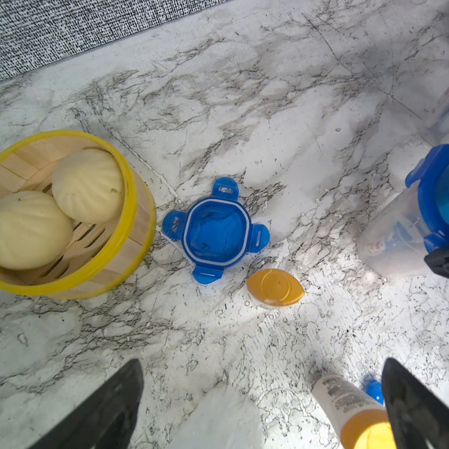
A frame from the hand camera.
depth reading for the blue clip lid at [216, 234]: 29.7 centimeters.
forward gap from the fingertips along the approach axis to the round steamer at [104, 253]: 13.5 centimeters.
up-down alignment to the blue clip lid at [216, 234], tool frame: 5.2 centimeters down.
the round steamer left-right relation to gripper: Left.
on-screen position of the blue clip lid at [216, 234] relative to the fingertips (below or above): Above.
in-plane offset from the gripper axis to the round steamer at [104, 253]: 14.0 centimeters left; 3.6 centimeters down.
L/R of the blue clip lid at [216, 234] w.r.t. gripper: Left.
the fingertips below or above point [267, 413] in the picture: Above.
